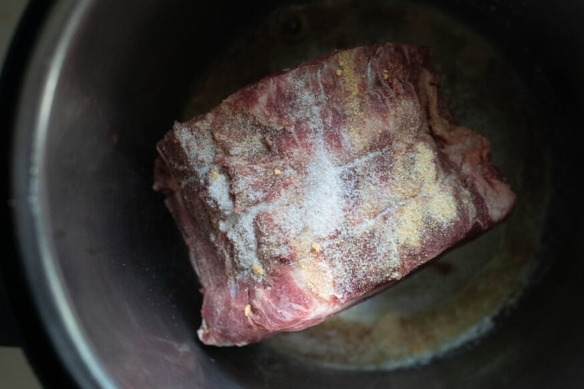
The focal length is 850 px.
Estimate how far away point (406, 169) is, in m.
0.41
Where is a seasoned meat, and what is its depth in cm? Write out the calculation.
Pixel: (323, 190)
Edge pixels: (190, 247), (472, 130)
Span in the image = √((472 - 190)² + (247 - 130)²) = 305 px
True span ≈ 14.5 cm
Depth = focal length · true span / span in the image = 850 · 14.5 / 305 = 40.4 cm
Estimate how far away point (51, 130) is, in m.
0.35
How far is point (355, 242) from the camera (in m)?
0.40
